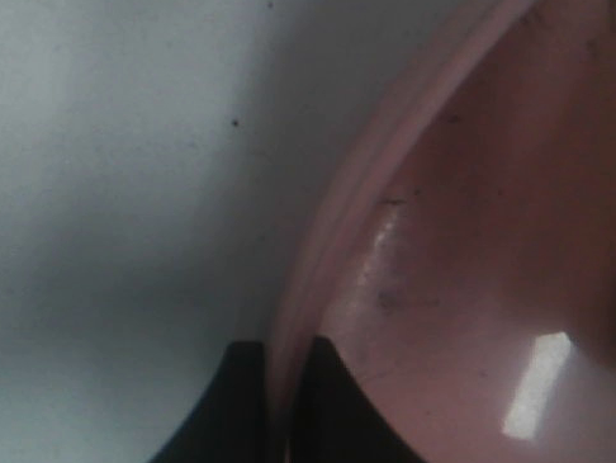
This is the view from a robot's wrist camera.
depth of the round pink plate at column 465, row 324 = 5.1 in
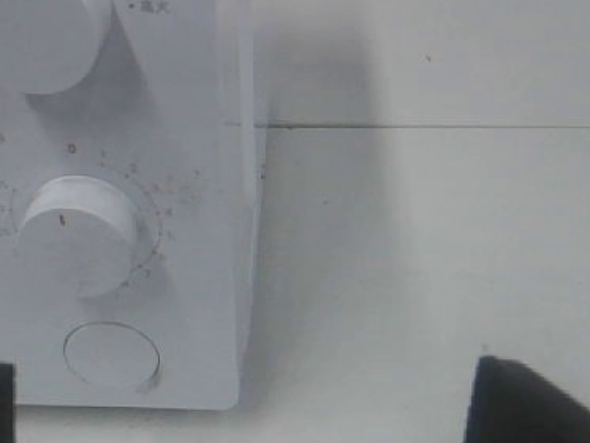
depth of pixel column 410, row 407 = 13.1 in
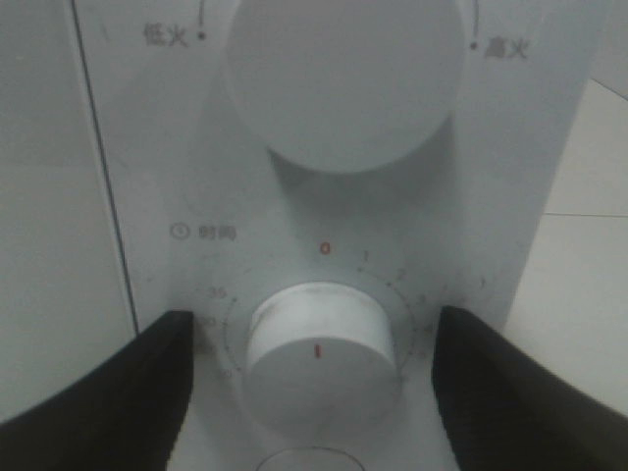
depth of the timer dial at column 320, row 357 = 4.1 in
